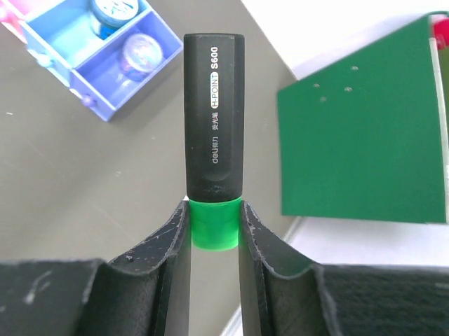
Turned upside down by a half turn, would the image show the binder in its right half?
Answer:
no
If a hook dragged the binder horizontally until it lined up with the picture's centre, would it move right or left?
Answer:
left
